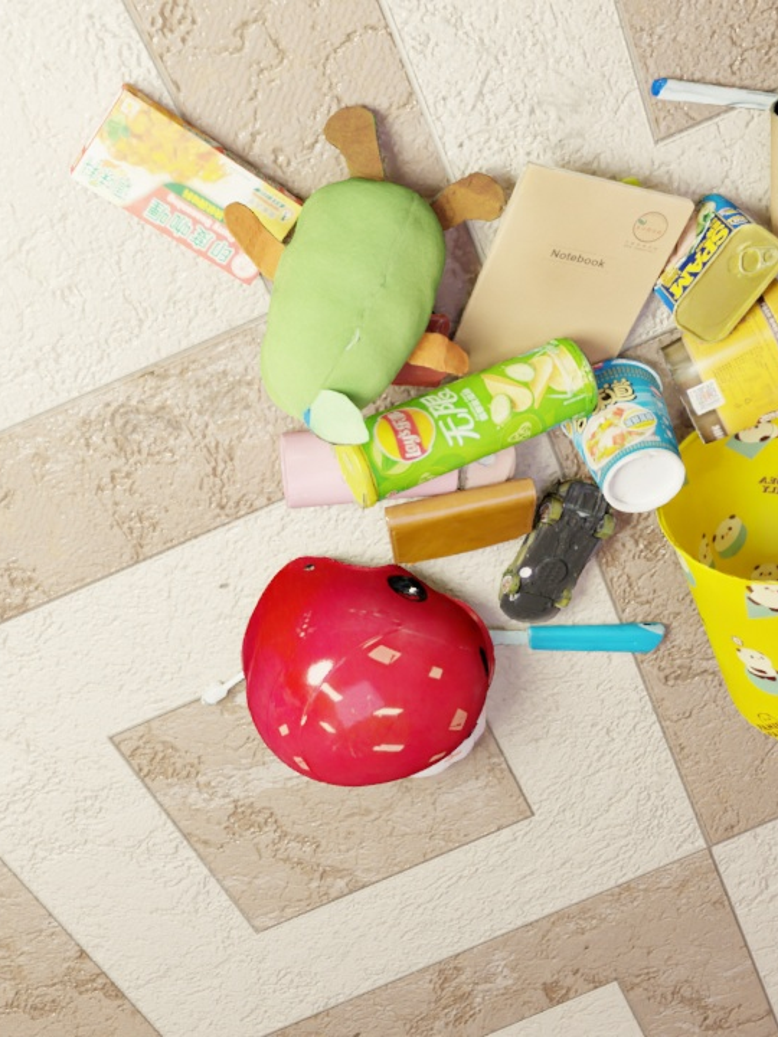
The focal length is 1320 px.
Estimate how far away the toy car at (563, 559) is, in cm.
123.8
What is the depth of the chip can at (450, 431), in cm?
108.0
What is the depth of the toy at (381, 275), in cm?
99.6
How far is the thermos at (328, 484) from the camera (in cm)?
113.4
